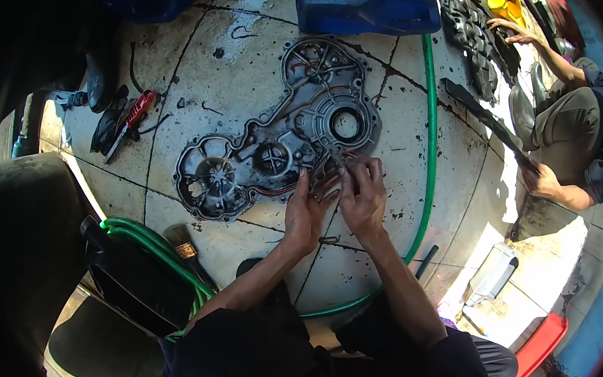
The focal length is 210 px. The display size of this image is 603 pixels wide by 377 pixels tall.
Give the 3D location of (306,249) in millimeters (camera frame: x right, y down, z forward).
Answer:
(7, 98, 331)

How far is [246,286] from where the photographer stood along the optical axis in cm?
30.4

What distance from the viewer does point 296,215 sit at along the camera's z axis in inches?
12.48

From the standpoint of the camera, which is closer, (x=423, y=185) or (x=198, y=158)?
(x=198, y=158)

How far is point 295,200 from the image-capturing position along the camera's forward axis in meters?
0.33

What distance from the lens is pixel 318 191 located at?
0.39 metres

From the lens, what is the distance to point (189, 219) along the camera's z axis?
0.39m

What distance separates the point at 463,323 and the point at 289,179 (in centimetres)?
107.8

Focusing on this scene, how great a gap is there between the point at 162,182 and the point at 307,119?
0.31m

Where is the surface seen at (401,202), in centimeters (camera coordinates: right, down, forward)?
(22.5, 3.1, 44.5)

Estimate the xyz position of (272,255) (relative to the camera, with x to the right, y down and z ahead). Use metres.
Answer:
(-0.045, 0.104, 0.318)

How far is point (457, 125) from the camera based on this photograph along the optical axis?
415mm

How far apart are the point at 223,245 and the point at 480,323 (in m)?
1.04

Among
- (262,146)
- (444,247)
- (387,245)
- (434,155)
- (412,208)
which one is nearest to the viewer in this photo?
(387,245)

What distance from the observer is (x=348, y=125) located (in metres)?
0.39

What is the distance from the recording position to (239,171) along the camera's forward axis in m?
0.35

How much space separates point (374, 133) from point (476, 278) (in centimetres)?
71.1

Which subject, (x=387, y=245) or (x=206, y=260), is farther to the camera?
(x=206, y=260)

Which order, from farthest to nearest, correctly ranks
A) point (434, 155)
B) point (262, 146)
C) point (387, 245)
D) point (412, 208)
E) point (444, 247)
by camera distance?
point (444, 247) → point (412, 208) → point (434, 155) → point (262, 146) → point (387, 245)

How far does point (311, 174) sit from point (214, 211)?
18.4 centimetres

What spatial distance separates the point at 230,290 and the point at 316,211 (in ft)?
0.68

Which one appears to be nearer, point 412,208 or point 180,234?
point 180,234

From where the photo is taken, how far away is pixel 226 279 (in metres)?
0.43
